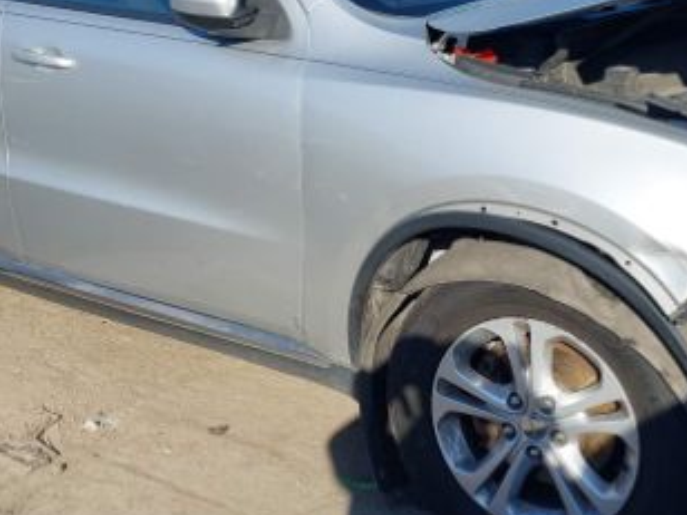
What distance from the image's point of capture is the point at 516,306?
2920 mm

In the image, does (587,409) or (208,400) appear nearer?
(587,409)

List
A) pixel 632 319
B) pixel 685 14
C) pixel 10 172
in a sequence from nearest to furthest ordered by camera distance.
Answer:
1. pixel 632 319
2. pixel 685 14
3. pixel 10 172

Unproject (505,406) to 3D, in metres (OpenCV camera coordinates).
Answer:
(0.41, 0.38, 3.03)

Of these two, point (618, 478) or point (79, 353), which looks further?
point (79, 353)

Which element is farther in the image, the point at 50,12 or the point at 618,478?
the point at 50,12

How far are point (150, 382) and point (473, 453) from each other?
1576mm

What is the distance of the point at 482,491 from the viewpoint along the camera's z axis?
124 inches

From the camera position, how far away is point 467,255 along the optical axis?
9.88ft

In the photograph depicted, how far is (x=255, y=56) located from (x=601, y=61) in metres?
0.99

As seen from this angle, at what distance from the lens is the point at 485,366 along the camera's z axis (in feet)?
10.3

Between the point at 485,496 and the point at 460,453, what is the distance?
0.13 meters

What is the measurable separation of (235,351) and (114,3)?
116 centimetres

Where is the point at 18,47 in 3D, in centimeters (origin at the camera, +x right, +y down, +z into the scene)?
(-106, -69, 389)

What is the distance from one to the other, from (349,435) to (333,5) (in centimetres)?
143

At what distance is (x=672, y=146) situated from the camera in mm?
2661

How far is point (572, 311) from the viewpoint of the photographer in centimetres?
281

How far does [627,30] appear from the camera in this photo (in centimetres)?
329

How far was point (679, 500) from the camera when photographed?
282 centimetres

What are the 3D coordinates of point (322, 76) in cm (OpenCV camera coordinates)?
(-6, -49, 322)

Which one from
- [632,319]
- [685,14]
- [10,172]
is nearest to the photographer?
[632,319]

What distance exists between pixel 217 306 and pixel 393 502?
786 millimetres

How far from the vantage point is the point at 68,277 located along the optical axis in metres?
4.07
